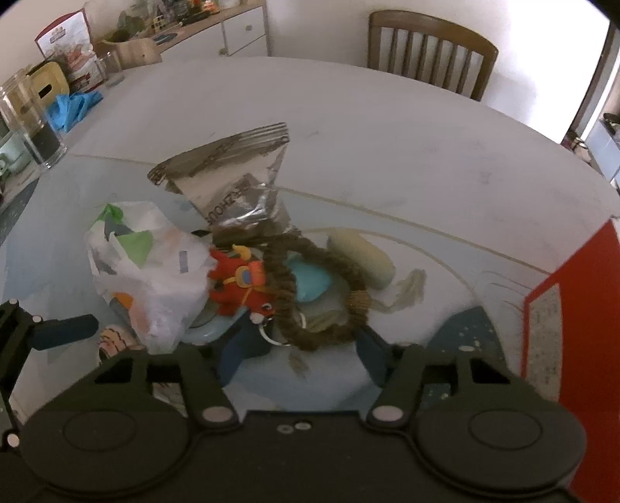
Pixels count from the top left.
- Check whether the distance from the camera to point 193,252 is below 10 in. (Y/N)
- Y
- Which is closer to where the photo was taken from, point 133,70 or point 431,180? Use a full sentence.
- Between point 133,70 and point 431,180, the one that comes first in depth is point 431,180.
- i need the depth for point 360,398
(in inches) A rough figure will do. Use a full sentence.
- The camera sees point 360,398 at a depth of 6 in.
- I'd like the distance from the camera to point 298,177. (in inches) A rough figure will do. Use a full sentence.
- The scene depth at point 298,177 is 10 in.
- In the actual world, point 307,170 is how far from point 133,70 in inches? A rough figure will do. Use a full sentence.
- The direct distance between point 307,170 and point 133,70 works out to 23 in.
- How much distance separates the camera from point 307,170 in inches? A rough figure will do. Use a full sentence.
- Along the camera's viewing axis, point 307,170 is 10 in out.
